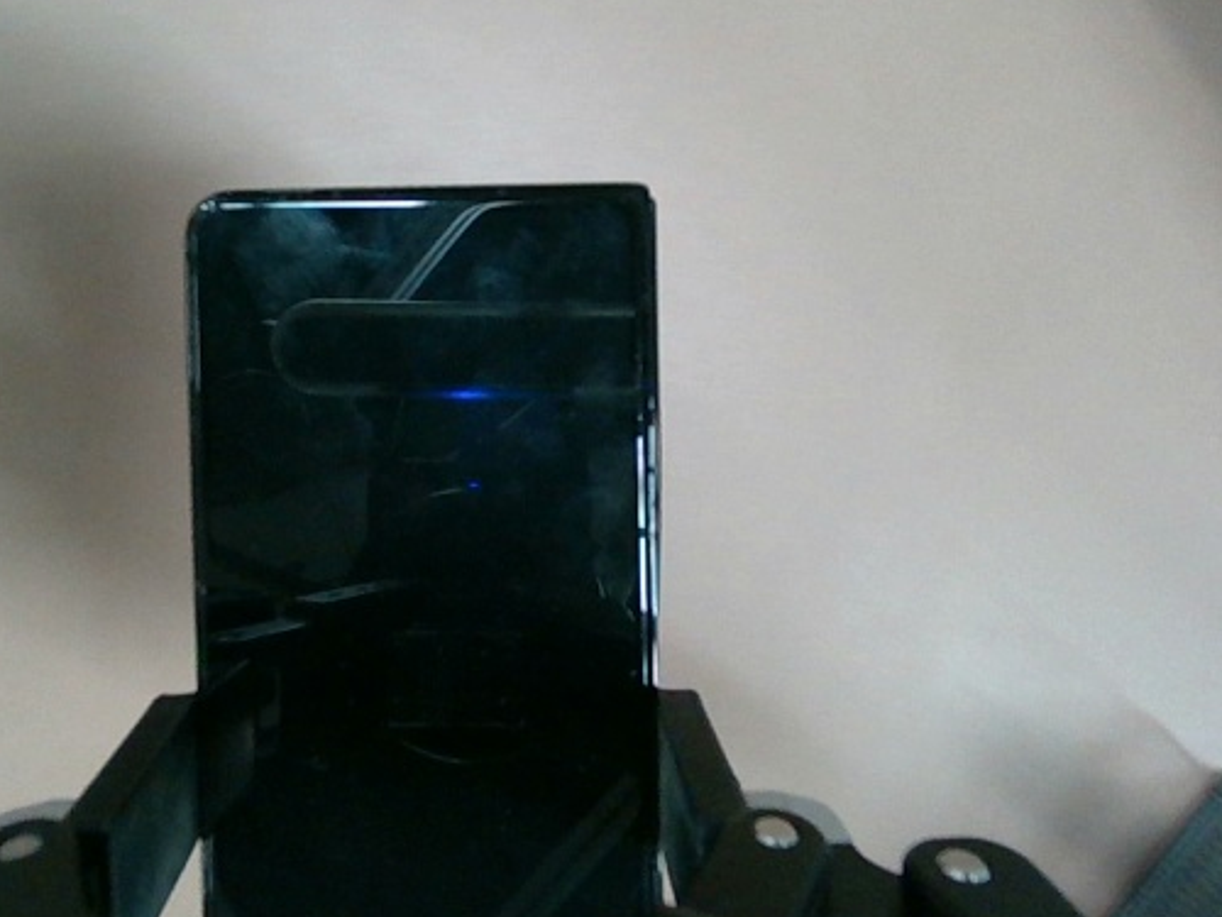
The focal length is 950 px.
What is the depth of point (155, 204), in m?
0.289
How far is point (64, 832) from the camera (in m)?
0.114
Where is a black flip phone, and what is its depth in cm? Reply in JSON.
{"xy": [424, 363], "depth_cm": 13.9}
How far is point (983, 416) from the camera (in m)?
0.401
